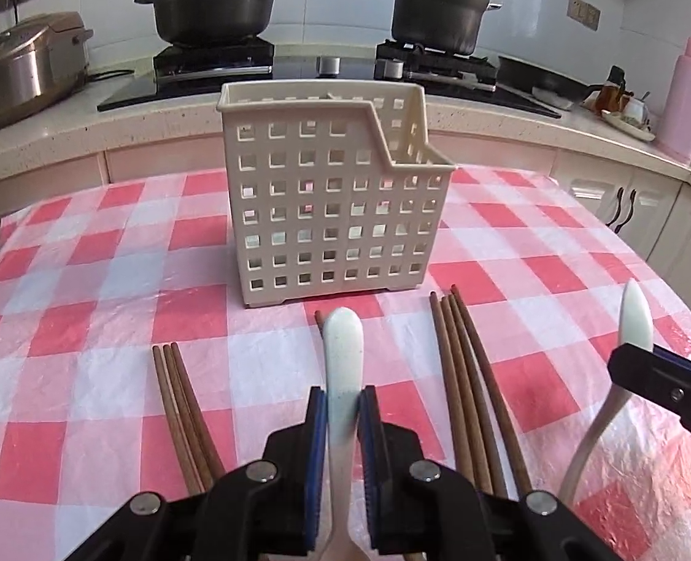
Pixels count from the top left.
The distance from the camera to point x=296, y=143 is 0.20 meters.
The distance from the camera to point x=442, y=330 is 0.27 meters.
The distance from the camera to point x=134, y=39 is 0.74 meters.
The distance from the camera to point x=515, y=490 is 0.17 meters.
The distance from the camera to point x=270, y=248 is 0.24 meters.
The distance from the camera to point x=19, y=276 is 0.28 meters.
